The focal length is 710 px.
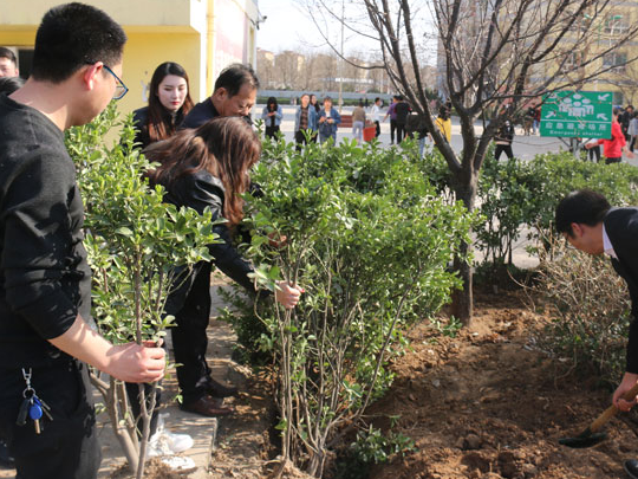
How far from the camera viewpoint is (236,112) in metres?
4.33

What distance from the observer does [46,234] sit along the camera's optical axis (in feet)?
5.52

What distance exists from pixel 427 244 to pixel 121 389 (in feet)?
4.62

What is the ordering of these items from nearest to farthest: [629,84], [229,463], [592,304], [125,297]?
[125,297]
[229,463]
[592,304]
[629,84]

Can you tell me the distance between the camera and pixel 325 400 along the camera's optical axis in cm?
357

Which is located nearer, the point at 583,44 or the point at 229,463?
the point at 229,463

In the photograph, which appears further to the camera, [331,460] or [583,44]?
[583,44]

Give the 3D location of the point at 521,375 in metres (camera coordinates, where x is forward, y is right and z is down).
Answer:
(4.25, 1.22, 0.82)

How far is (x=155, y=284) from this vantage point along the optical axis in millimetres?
2606

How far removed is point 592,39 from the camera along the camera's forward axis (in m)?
4.72

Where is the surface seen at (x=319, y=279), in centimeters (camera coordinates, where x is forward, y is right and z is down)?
(332, 0, 19)

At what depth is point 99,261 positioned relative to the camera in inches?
89.4

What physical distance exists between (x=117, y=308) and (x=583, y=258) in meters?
3.11

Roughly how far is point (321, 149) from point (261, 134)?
0.46 metres

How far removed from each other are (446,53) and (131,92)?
8.82m

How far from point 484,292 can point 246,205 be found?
11.5 ft

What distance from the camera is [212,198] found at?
3173mm

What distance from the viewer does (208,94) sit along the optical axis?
13.1 metres

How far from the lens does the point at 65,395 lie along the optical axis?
1.88 metres

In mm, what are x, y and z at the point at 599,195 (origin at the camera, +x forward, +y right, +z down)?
(3049, 1218, -190)

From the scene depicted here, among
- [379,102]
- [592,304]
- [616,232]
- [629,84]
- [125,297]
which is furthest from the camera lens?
[379,102]

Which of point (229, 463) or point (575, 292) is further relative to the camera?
point (575, 292)

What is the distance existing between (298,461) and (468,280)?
83.3 inches
